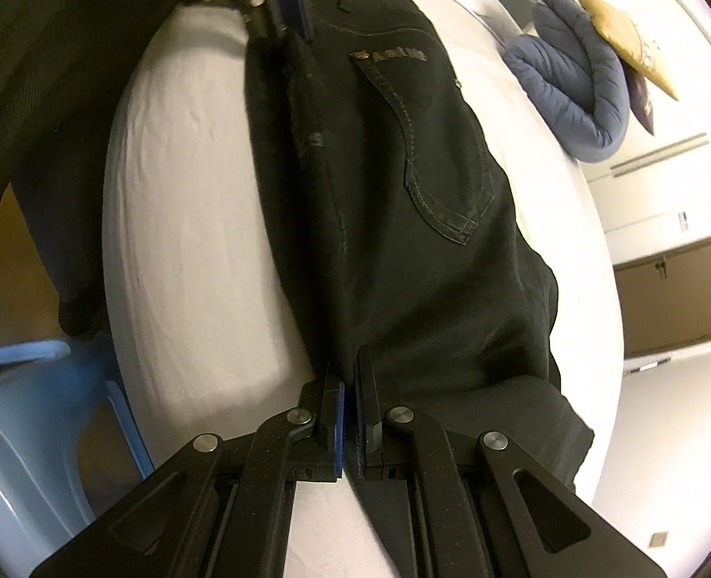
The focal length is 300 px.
depth from camera for point (x=437, y=352)
Report lengths in metres.
Roughly 0.150 meters from the viewpoint.
What's the distance between point (x=234, y=304) and point (x=201, y=249), in metres?
roughly 0.027 meters
is point (x=201, y=249) behind point (x=402, y=309) depth-wise
True or false?
False.
Tell which is farther away: point (x=511, y=115) or point (x=234, y=304).
Point (x=511, y=115) lies farther out.
Does point (x=538, y=251) lie farther from the camera than point (x=196, y=196)? True or false?
True.
Find the real distance, not the image one, between point (x=437, y=352) and point (x=511, y=115). Report lengths in metres.
Best guess: 0.503 meters.
